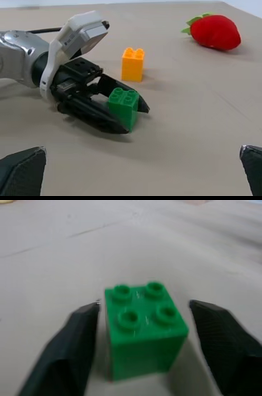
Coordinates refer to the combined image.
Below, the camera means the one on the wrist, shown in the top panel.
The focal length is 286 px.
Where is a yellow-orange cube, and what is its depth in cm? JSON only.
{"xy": [133, 65], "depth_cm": 40.4}
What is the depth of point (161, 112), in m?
0.36
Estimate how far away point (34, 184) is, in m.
0.09
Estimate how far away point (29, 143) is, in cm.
29.7
